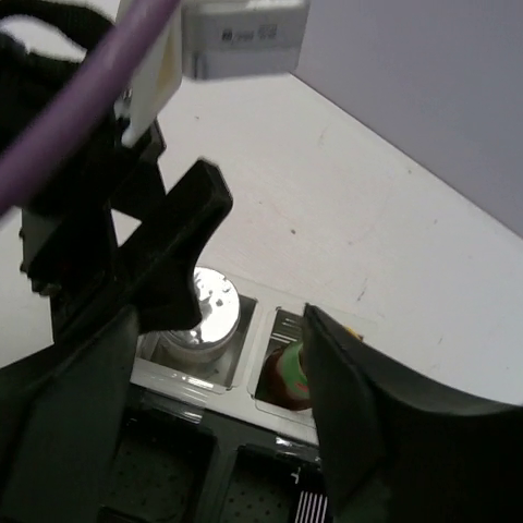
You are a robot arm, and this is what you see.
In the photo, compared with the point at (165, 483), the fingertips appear higher.
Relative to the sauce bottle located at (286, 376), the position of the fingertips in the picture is higher.
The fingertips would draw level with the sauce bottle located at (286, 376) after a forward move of 1.9 inches.
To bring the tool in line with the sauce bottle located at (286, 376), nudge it right.
